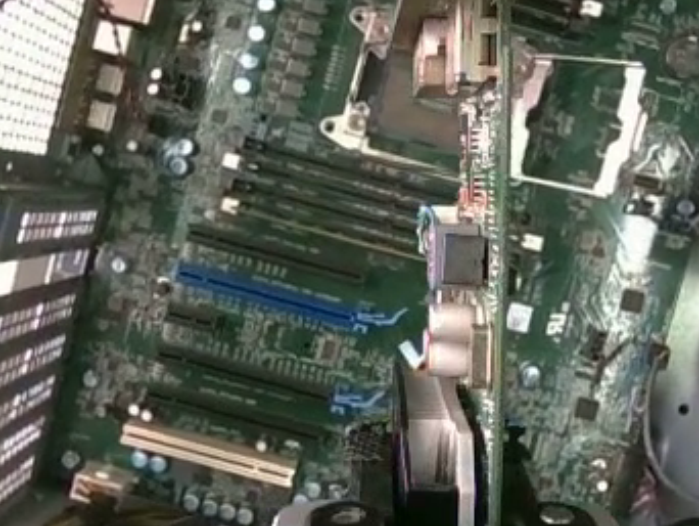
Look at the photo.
1. Does the camera see the gpu at 475,254 at a greater distance than the motherboard at 252,132?
No.
2. The spot at pixel 285,232 is how far from the camera? Answer in a sentence.
The camera is separated from the spot at pixel 285,232 by 15.7 inches.
3. How long would a straight line from the gpu at 475,254 to the motherboard at 252,132 be? Answer in a sentence.
The straight-line distance between the gpu at 475,254 and the motherboard at 252,132 is 10.8 inches.
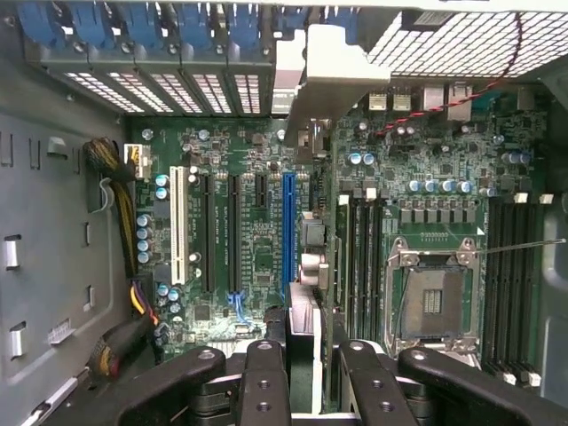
4. Does the camera see the motherboard at 417,160 at a greater distance than the blue latches at 142,22?
Yes.
5. The spot at pixel 560,107 is how far from the camera? Answer in a sentence.
The camera is separated from the spot at pixel 560,107 by 10.3 inches.
6. How long would a straight line from the blue latches at 142,22 to the motherboard at 417,160 be? Answer in a sentence.
The straight-line distance between the blue latches at 142,22 and the motherboard at 417,160 is 8.3 inches.
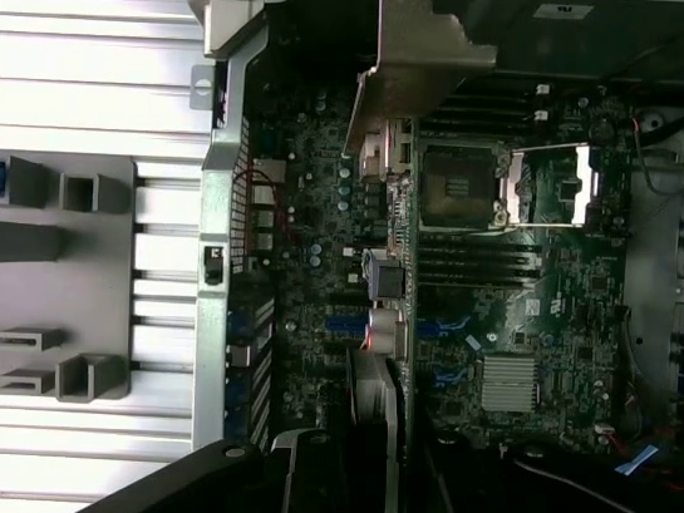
7. Does the camera see the spot at pixel 593,212 at a greater distance than the bracket at 414,48?
Yes.
8. The spot at pixel 547,463 is how far from the camera? Answer in a sentence.
The camera is separated from the spot at pixel 547,463 by 3.9 inches.
9. How long would a straight line from the spot at pixel 593,212 to the spot at pixel 320,167 be? Answer in a sentence.
The straight-line distance between the spot at pixel 593,212 and the spot at pixel 320,167 is 8.3 inches.
